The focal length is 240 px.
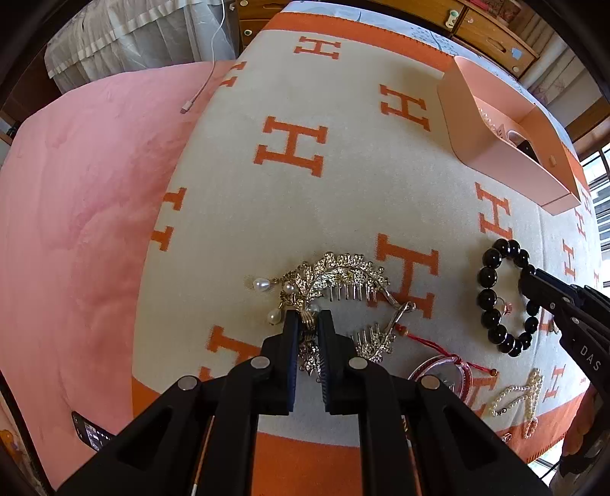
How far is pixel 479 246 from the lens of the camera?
5.51 inches

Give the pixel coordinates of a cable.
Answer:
(198, 95)

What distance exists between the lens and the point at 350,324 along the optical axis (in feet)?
0.425

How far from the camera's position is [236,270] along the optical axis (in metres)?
0.133

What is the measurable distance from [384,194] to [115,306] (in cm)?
35.2

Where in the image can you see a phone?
[90, 429]

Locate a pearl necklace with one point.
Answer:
(522, 393)

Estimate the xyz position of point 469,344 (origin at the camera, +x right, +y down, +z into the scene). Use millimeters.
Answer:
(118, 61, 128)

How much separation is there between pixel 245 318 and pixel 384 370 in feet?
0.277

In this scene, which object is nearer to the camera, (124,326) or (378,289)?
(378,289)

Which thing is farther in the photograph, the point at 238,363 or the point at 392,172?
the point at 392,172

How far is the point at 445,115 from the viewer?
15.8 centimetres

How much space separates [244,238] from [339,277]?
0.197ft

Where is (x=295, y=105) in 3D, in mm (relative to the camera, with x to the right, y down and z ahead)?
(-6, -120, 154)

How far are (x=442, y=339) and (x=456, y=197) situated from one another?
104 mm

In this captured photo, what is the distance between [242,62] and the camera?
0.164 meters

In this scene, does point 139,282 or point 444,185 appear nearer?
point 444,185

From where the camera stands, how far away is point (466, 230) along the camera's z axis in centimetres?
14.2

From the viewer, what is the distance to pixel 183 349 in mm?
125

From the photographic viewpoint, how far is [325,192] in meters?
0.142
